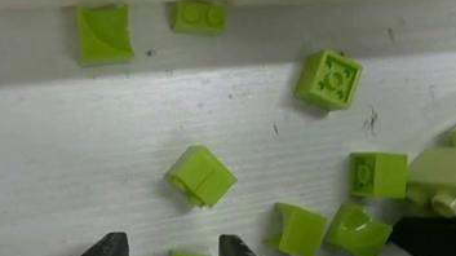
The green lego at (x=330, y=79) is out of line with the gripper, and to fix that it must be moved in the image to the left.
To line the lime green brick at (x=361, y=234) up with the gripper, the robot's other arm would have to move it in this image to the left.
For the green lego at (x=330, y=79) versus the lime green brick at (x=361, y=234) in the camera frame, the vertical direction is up.
